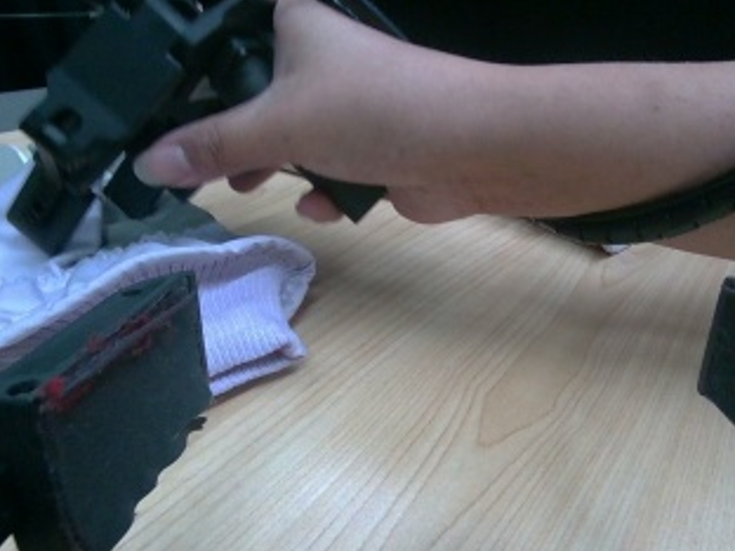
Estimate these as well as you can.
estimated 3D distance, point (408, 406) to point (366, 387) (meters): 0.02
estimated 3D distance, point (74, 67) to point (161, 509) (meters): 0.14
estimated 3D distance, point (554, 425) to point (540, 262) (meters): 0.12
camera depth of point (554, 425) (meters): 0.17
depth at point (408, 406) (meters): 0.18
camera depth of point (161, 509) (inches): 6
